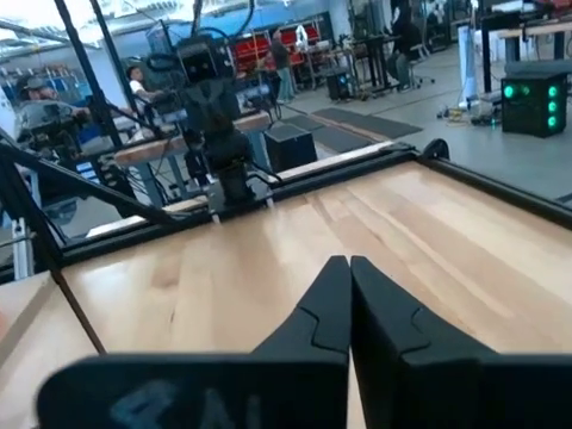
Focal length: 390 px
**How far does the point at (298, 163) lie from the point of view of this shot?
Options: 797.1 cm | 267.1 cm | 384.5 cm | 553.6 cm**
267.1 cm

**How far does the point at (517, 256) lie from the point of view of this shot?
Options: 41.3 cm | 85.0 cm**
41.3 cm

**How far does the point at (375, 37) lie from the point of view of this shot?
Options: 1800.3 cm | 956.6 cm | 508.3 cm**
508.3 cm

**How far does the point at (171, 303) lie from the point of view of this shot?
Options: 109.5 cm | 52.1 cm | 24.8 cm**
52.1 cm

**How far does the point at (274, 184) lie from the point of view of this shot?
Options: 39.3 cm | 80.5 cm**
80.5 cm

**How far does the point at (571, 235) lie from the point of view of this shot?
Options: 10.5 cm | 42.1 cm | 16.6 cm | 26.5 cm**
42.1 cm

